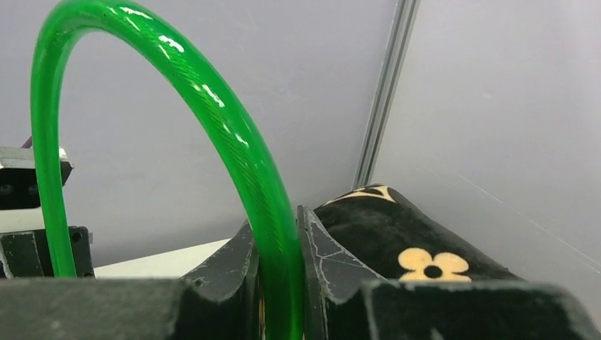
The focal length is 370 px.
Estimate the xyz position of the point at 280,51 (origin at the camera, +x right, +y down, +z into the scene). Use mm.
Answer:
(-38, -223, 686)

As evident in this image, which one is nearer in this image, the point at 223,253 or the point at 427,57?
the point at 223,253

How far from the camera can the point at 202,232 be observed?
821 millimetres

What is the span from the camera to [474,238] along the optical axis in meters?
0.71

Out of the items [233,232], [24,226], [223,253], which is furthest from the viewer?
[233,232]

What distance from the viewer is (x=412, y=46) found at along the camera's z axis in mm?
776

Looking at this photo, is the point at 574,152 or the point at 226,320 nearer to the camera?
the point at 226,320

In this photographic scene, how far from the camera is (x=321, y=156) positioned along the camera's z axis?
873 millimetres

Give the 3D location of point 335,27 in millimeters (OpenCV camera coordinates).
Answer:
(68, -278, 715)

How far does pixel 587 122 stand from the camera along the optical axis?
1.728ft

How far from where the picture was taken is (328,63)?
2.462ft

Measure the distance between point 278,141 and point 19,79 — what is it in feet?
1.51

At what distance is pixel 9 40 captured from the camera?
0.49 meters

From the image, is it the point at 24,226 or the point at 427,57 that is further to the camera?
the point at 427,57

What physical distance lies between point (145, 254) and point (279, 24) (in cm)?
54.7

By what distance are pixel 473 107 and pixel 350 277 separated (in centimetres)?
68.3

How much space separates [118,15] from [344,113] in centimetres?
76.8

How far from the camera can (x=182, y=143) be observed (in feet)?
2.25

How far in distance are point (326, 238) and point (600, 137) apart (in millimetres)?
581

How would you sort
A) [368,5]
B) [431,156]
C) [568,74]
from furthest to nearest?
[431,156]
[368,5]
[568,74]

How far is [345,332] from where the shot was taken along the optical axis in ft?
0.16

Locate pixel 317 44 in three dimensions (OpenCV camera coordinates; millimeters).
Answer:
(32, -245, 715)

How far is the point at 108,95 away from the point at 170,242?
0.35m
